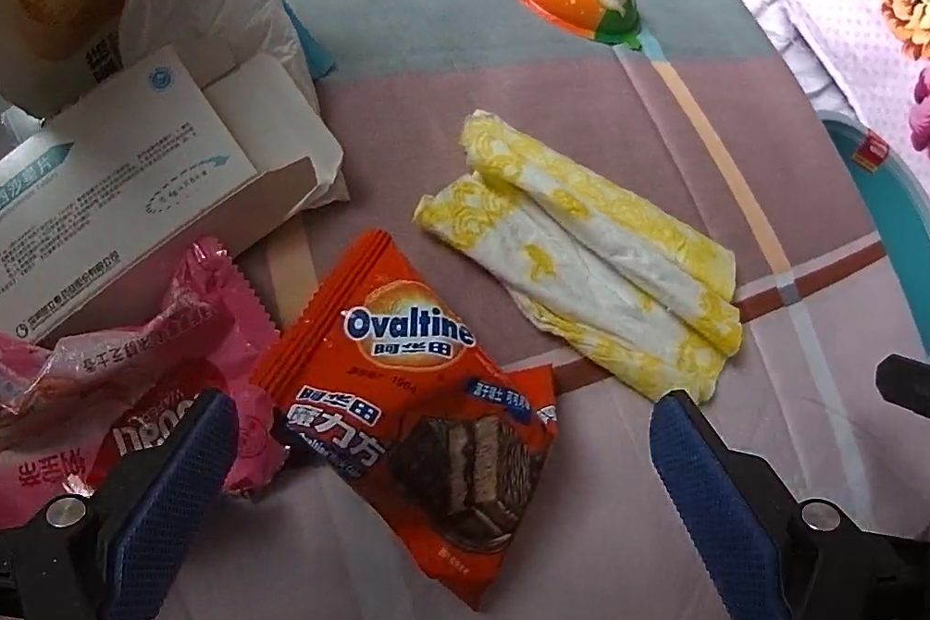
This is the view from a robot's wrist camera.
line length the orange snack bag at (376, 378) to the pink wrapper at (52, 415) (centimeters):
8.9
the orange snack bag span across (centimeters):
4.9
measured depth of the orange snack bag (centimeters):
13.5
